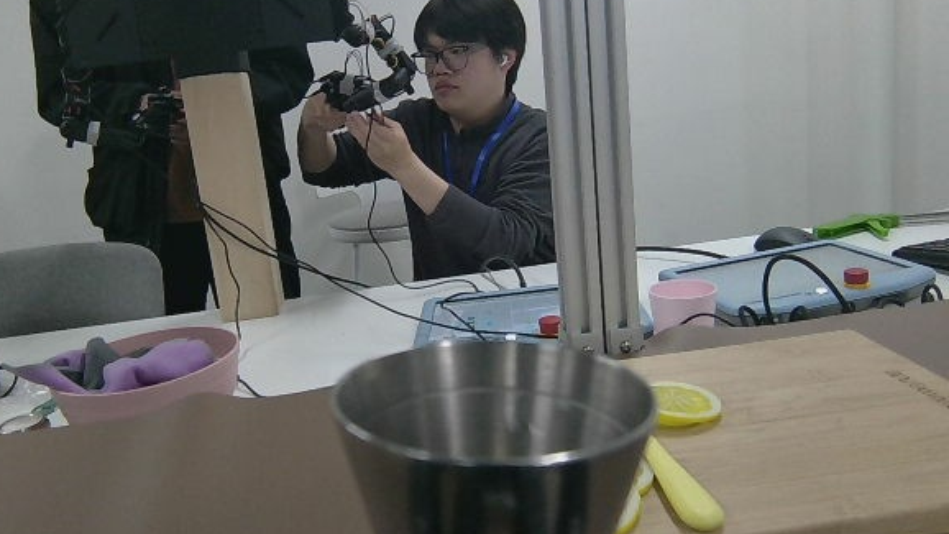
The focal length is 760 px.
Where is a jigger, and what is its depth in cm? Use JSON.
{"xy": [527, 431], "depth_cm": 13.3}
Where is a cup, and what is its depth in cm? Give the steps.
Location: (677, 299)
Edges: (650, 307), (715, 299)
Span in pixels = √((715 - 650)² + (307 - 299)²) = 65 px
Physical span ≈ 7.1 cm
Distance = focal length × physical span / span in pixels = 760 × 7.1 / 65 = 83.0 cm
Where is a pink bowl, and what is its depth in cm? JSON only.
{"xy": [217, 378], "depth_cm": 78.7}
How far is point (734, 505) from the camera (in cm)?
40.2
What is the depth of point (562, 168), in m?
0.62
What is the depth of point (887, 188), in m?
2.39
